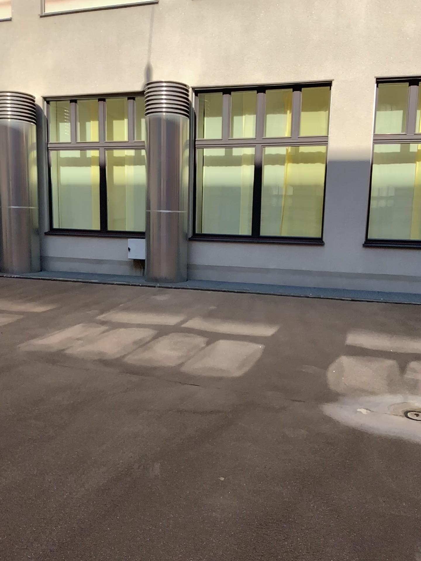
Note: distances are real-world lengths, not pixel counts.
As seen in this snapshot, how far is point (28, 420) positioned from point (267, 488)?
170cm

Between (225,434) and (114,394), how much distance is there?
1.04 metres

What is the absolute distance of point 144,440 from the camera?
9.77 feet

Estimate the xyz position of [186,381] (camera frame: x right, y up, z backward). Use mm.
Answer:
(-215, -882, -4043)

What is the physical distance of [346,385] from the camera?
4055mm

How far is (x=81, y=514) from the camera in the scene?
223cm

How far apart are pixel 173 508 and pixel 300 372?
2277 millimetres

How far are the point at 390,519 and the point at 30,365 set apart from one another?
10.6 ft

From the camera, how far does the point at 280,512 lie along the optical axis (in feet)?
7.54

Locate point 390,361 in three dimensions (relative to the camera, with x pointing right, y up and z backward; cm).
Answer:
(174, -80, -456)

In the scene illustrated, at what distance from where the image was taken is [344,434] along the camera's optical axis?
10.5 feet

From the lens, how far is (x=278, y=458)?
2.83 meters

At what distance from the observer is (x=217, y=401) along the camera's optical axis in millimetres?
3668

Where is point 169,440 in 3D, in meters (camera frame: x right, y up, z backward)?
(-0.27, -1.03, -2.99)

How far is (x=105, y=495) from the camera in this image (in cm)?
239

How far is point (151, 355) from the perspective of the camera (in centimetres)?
468
